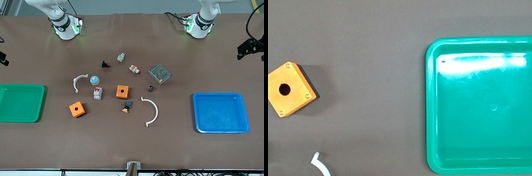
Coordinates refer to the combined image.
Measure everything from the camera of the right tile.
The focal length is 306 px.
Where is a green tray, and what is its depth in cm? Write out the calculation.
Position in the image: (433, 106)
Edge pixels: (513, 36), (516, 173)
Size in the image = √((516 - 513)² + (173 - 36)²) = 137 px
Physical size ≈ 26.4 cm
Depth = focal length × physical size / size in the image = 306 × 26.4 / 137 = 59.0 cm
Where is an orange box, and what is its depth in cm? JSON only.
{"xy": [287, 88], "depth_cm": 56.1}
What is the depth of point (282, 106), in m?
0.556
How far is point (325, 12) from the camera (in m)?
0.595
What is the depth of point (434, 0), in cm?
58.8
